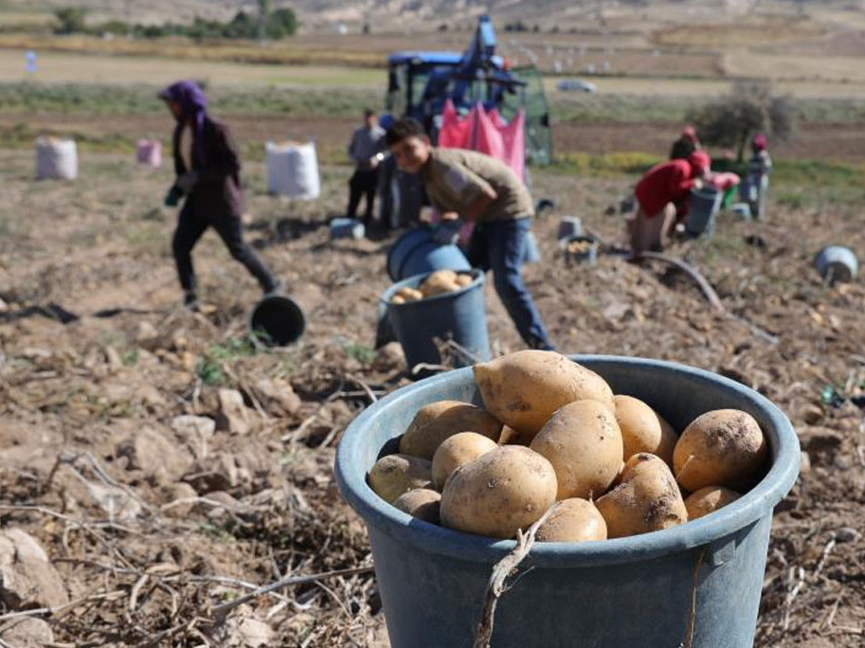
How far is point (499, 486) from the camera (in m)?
1.629
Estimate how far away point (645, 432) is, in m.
2.035
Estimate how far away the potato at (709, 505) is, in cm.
181.5
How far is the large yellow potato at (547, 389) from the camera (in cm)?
202.0
